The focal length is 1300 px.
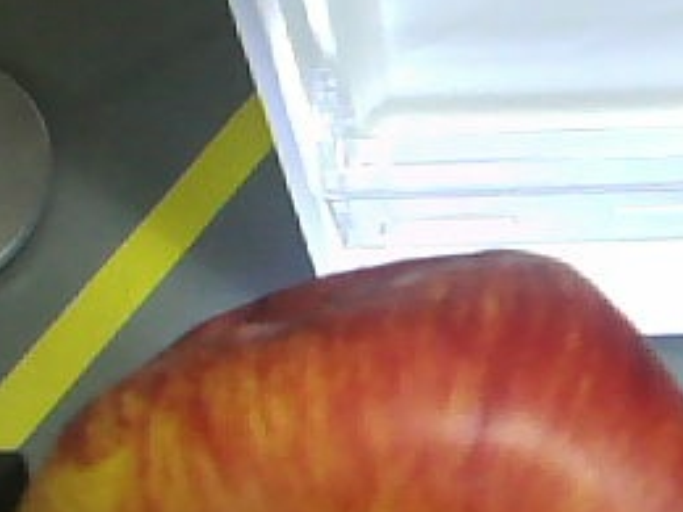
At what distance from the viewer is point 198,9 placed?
1.350 metres

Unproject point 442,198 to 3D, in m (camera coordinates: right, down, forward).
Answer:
(0.058, -0.032, 0.726)

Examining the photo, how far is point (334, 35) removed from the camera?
0.653 metres

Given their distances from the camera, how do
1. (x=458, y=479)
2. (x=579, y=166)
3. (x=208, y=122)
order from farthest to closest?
(x=208, y=122), (x=579, y=166), (x=458, y=479)

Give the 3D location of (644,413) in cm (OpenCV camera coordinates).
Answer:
(2.3, 1.2, 9.5)

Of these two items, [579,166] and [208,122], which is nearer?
[579,166]

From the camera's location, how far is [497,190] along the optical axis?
703mm

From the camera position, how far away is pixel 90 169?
1.289 m

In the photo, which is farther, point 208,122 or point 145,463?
point 208,122

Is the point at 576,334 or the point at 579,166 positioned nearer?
the point at 576,334

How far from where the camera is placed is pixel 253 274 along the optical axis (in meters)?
1.220

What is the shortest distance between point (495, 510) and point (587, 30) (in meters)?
0.597

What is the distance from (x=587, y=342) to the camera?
9.9 centimetres

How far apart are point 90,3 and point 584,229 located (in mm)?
792

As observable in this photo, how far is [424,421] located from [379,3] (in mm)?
576

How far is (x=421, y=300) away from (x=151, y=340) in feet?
3.692

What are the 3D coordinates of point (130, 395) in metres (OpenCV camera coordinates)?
(-0.016, 0.011, 0.101)

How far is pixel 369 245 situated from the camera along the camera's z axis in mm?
794

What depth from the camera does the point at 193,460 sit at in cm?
9.3

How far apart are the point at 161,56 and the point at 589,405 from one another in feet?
4.175

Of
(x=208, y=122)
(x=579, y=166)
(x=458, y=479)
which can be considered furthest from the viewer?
(x=208, y=122)

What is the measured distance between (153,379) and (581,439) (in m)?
0.033

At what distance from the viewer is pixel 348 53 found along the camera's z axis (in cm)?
67.3
